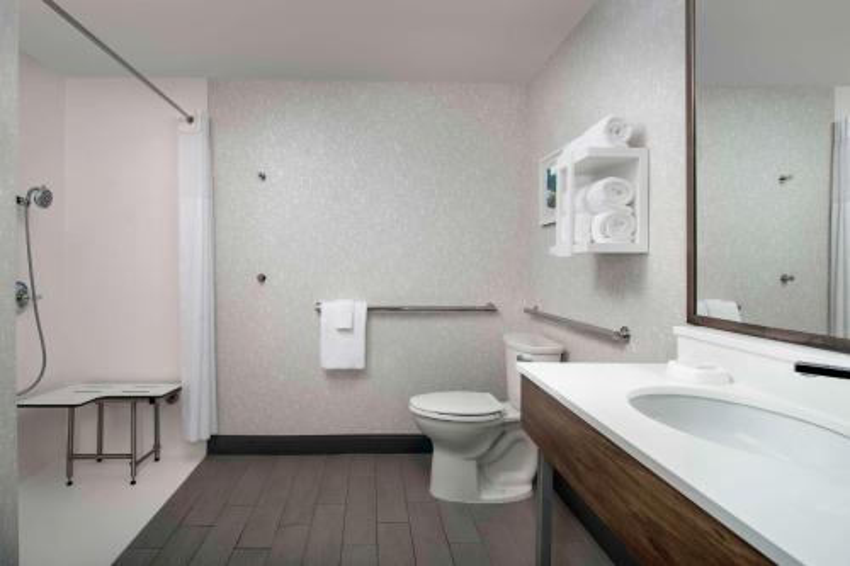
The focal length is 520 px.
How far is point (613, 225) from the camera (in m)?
1.742
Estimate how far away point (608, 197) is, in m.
1.745
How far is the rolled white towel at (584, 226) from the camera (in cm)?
182.6
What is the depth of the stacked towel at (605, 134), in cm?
177.5
